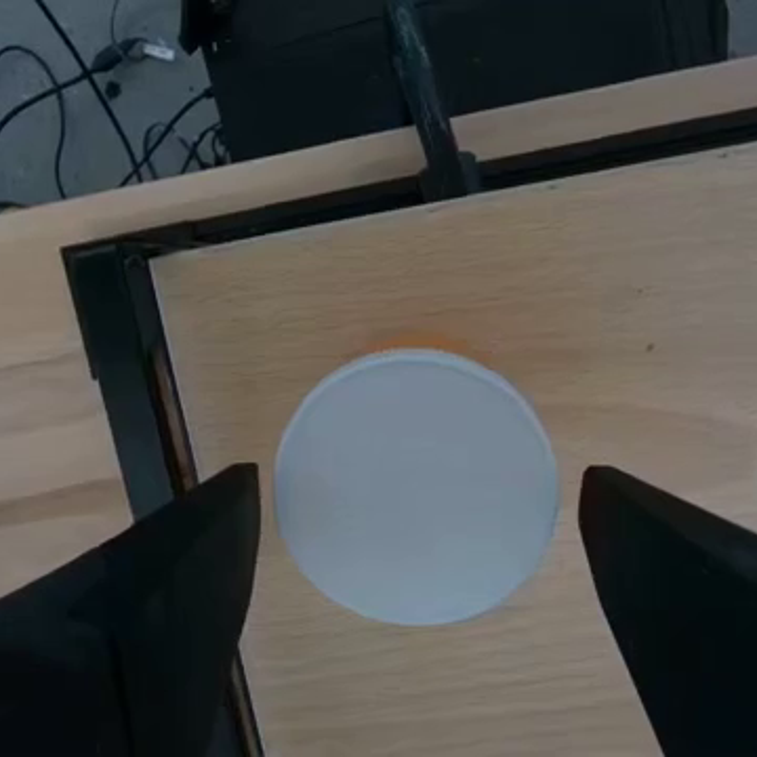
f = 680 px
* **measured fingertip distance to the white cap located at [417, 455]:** 1.6 cm
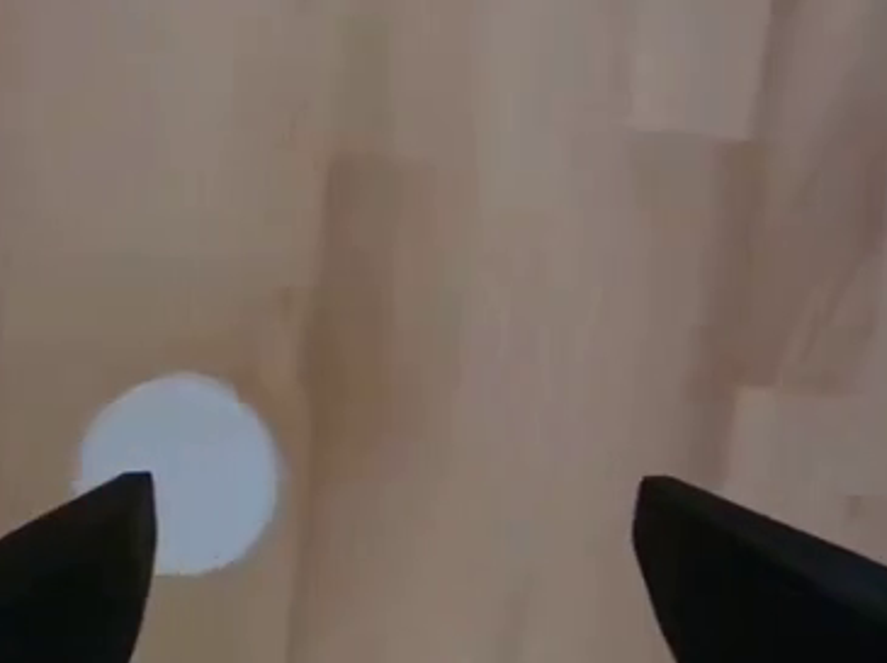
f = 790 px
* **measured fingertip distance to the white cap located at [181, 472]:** 7.7 cm
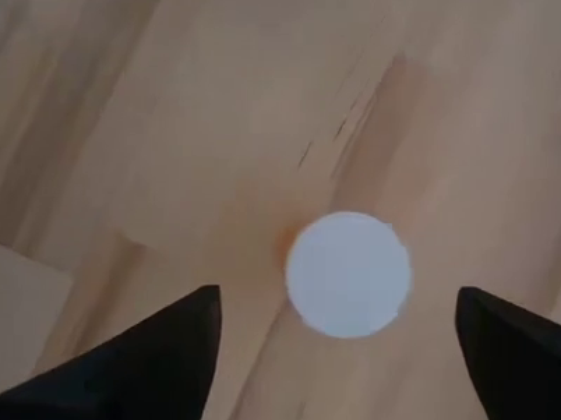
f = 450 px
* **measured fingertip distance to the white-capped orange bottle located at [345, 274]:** 4.9 cm
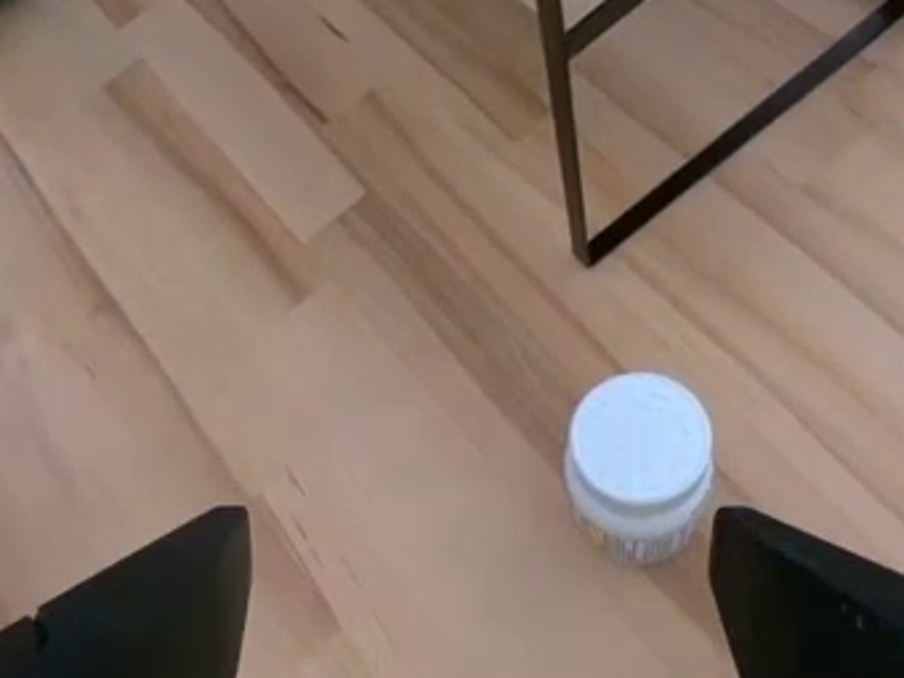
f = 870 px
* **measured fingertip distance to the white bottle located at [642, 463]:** 16.9 cm
